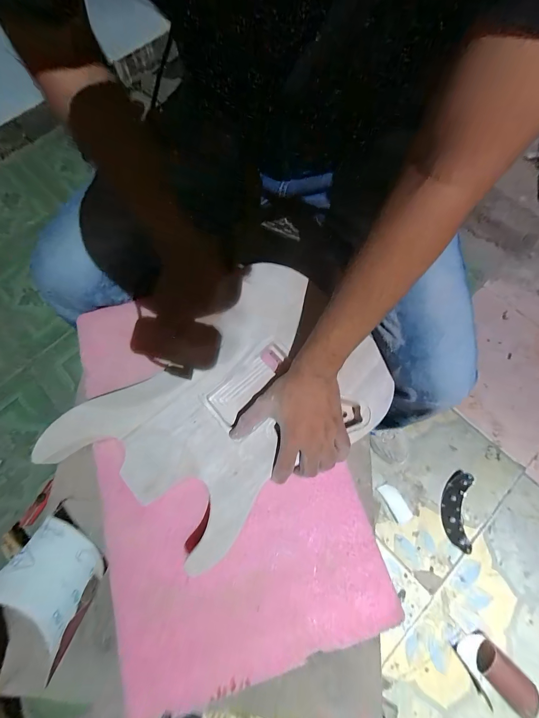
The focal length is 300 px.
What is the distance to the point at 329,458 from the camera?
377mm

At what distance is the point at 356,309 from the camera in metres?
0.310

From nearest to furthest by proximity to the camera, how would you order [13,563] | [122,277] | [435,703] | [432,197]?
[432,197]
[13,563]
[122,277]
[435,703]

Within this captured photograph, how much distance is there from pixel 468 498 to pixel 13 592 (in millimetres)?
907

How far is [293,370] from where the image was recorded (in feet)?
1.241

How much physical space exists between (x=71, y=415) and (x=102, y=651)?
0.286 metres

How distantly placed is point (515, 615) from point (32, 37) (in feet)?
4.123

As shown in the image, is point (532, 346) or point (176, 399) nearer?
point (176, 399)

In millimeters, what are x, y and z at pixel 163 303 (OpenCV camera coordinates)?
(-173, -91, 496)

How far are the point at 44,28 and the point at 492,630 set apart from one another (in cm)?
124.1

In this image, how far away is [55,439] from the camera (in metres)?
0.390

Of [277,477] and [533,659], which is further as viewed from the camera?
[533,659]

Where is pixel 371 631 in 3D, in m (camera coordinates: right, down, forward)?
(0.122, 0.327, 0.363)

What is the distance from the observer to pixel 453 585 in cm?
71.9

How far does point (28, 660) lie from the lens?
365 mm

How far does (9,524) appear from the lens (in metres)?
0.743

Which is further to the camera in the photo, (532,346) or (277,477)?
(532,346)

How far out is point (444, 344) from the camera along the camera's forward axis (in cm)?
37.0

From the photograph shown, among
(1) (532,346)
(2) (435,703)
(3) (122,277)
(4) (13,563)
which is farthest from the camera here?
(1) (532,346)

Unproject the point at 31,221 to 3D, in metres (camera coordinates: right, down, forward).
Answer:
(-0.854, -0.493, 1.087)

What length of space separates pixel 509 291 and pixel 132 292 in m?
1.141

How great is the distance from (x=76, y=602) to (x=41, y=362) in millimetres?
745

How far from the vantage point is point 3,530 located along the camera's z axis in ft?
2.409
